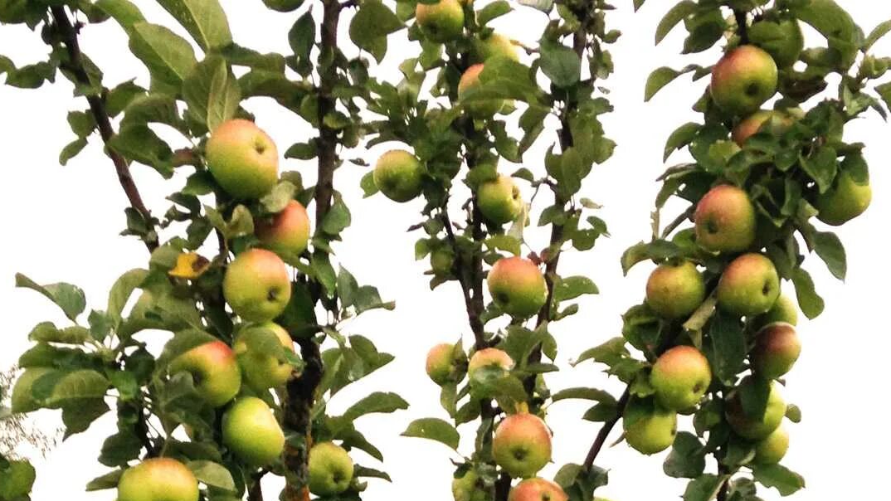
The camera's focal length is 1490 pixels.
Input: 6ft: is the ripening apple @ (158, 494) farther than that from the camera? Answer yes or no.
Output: no
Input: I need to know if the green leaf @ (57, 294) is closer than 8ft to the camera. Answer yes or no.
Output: yes
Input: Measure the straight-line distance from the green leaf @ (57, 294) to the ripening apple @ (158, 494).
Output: approximately 0.8ft
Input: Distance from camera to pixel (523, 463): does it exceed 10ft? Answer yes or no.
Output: no
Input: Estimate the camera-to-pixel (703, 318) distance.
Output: approximately 5.1ft
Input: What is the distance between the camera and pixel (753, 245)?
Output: approximately 5.2ft
